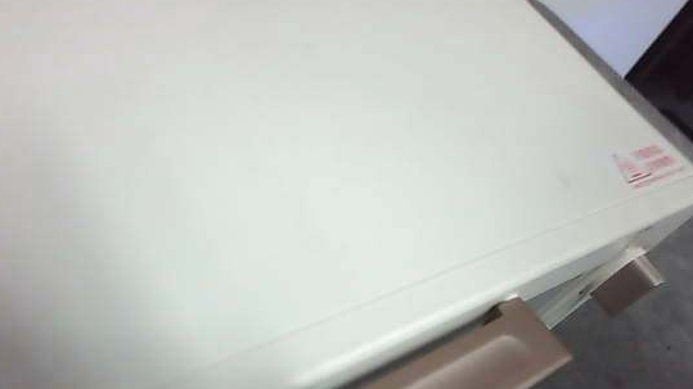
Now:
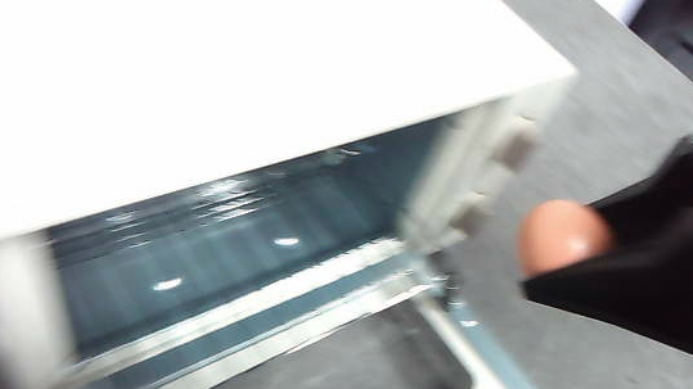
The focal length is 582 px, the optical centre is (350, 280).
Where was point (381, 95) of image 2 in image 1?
[489, 237]
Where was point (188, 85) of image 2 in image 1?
[177, 218]
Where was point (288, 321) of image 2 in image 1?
out of view
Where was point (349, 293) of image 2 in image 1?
out of view
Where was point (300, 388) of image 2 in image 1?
out of view
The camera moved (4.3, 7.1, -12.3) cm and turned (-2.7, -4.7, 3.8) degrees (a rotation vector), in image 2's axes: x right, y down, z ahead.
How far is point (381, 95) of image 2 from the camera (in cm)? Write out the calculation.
In image 1: (489, 237)
Lens distortion: small
With the camera's turn undone = (489, 237) rotated by (2.7, 4.7, -3.8) degrees = (537, 197)
Parallax in x = 537 - 381 = 156 px
Pixels from centre = 537 - 350 = 187 px
Depth = (focal length * move right - pixels from centre * move ahead) / parallax = (582 * 4.3 - 187 * (-12.3)) / 156 = (2502.6 - (-2300.1)) / 156 = 4802.7 / 156 = 30.8 cm
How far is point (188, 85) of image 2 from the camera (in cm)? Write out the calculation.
In image 1: (177, 218)
Lens distortion: small
With the camera's turn undone = (177, 218) rotated by (2.7, 4.7, -3.8) degrees = (222, 202)
Parallax in y = 202 - 85 = 117 px
Pixels from centre = 202 - 280 = -78 px
Depth = (focal length * move down - pixels from centre * move ahead) / parallax = (582 * 7.1 - (-78) * (-12.3)) / 117 = (4132.2 - 959.4) / 117 = 3172.8 / 117 = 27.1 cm
